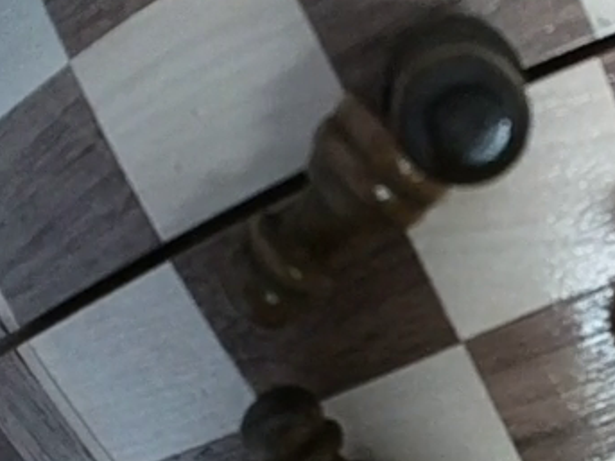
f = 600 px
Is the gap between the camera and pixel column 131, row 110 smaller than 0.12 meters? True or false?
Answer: True
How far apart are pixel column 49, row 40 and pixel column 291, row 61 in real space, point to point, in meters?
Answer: About 0.035 meters
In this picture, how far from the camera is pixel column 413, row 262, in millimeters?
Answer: About 76 millimeters
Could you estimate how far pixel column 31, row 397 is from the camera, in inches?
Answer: About 3.7 inches
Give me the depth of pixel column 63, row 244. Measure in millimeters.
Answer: About 84 millimeters
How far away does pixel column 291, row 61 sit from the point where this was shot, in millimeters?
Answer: About 72 millimeters
